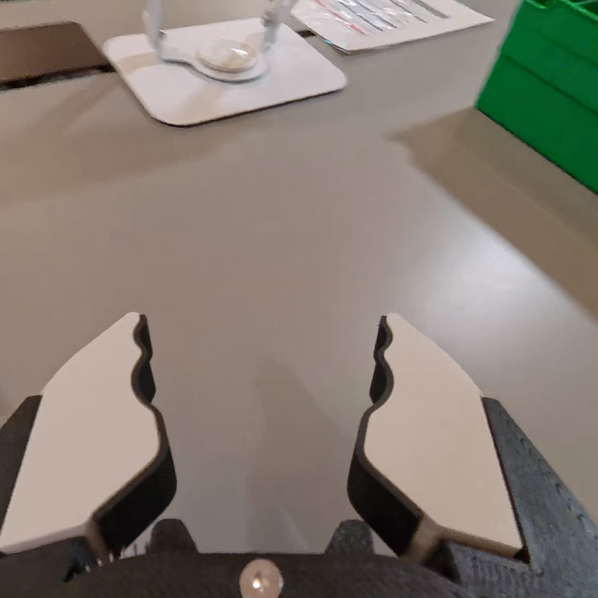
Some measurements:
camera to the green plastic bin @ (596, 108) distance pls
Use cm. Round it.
37 centimetres
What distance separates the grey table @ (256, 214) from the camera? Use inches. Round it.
12 inches
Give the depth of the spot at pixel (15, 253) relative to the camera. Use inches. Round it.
9 inches
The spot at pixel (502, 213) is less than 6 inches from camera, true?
No
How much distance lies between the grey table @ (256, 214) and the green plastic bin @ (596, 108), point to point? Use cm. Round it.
32 centimetres
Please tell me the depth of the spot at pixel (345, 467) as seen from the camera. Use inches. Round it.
8 inches
